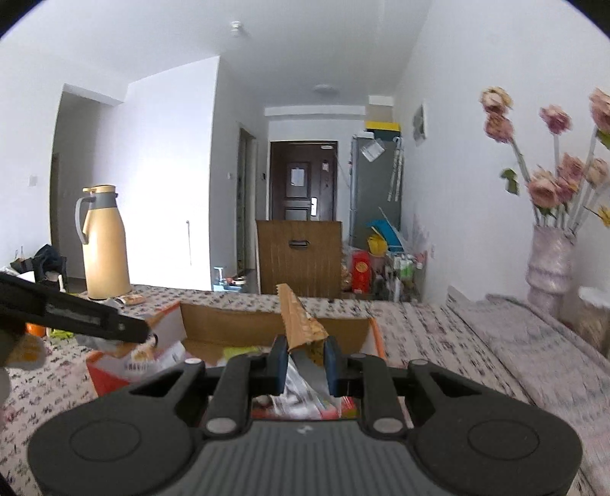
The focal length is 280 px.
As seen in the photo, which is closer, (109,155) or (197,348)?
(197,348)

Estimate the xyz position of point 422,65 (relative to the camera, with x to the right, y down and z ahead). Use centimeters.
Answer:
(94.8, -172.2, 170.5)

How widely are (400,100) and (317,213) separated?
2437 millimetres

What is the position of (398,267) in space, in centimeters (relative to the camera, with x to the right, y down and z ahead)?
(65.6, -5.9, 196.1)

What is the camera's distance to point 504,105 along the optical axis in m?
0.413

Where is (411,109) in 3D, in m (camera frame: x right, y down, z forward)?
(0.990, -1.559, 2.202)

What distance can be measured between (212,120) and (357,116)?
2.598m

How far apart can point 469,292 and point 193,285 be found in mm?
2623

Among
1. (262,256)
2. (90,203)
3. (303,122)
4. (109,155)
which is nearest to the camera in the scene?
(90,203)

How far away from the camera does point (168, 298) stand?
67.4 cm

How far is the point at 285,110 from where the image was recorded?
13.317 ft

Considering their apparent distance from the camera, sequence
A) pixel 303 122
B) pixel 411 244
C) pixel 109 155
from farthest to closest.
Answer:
pixel 303 122
pixel 109 155
pixel 411 244

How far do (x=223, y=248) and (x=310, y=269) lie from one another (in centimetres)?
218.5

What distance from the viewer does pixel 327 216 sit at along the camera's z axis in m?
4.704

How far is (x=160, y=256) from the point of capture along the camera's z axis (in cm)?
284.9

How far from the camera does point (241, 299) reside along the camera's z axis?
69.8 centimetres

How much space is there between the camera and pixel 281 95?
141.61 inches

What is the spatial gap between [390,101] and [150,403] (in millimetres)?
4034

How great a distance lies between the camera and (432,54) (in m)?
1.415

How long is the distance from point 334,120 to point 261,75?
169.9 centimetres

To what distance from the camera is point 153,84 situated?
2.395 metres

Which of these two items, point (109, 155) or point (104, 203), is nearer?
point (104, 203)

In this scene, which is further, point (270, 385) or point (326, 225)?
point (326, 225)
